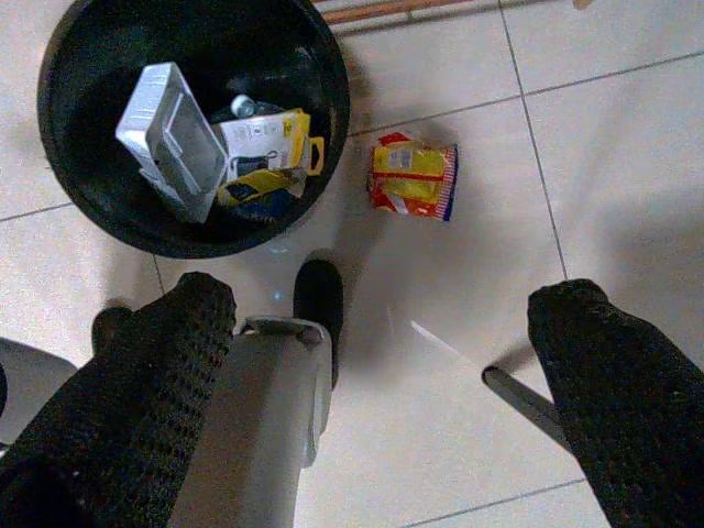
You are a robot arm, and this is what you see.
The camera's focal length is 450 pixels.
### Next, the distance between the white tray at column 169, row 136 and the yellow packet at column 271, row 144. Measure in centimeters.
11.9 cm

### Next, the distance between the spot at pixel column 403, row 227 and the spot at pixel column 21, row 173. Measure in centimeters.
51.3 cm

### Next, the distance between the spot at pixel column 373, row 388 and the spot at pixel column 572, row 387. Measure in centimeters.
55.1 cm

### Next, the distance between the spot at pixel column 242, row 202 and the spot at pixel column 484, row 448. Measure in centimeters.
46.4 cm

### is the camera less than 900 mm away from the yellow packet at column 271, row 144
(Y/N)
Y

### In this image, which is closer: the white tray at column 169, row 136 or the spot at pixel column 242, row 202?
the white tray at column 169, row 136

